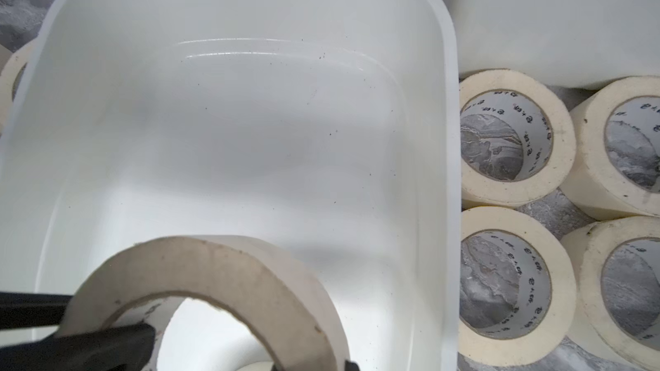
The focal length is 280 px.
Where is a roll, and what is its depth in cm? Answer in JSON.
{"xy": [516, 124], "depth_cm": 27.2}
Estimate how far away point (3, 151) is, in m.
0.213
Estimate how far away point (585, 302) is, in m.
0.217
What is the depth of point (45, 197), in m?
0.241
